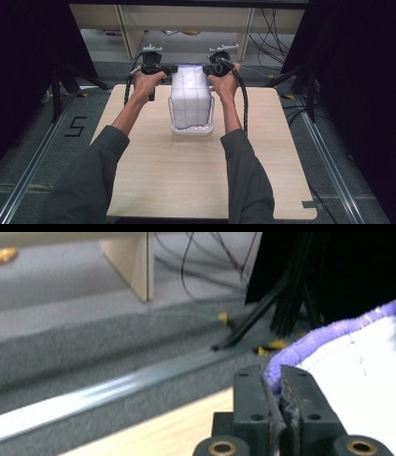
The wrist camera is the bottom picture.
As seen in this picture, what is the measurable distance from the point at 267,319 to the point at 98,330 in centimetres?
76.8

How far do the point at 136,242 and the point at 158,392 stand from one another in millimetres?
728

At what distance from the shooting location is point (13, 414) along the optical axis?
3.767ft

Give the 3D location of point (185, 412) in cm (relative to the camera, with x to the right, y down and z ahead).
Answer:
(-1.4, 8.1, 40.5)

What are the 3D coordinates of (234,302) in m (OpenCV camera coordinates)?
(0.194, -0.216, 1.802)

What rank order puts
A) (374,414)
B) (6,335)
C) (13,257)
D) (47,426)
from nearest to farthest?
(374,414)
(47,426)
(6,335)
(13,257)

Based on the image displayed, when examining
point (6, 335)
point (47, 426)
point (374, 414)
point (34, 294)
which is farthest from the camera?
point (34, 294)

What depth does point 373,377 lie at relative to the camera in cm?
15.1

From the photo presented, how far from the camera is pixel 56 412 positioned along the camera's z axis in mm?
1168

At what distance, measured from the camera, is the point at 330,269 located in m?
1.302

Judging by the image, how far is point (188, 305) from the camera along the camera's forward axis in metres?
1.737

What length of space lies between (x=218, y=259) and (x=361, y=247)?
1.094 metres

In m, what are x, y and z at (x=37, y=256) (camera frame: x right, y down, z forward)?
(-0.832, -0.453, 1.953)

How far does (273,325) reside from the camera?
61.39 inches

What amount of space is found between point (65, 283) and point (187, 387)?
884mm

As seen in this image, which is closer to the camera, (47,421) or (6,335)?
(47,421)

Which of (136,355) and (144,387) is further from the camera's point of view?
(136,355)

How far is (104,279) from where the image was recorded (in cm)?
184.2

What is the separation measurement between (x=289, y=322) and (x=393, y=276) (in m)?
0.519

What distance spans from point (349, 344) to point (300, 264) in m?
1.262

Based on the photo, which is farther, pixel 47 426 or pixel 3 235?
pixel 3 235

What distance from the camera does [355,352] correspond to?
148 mm

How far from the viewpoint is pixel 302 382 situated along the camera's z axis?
0.301 feet
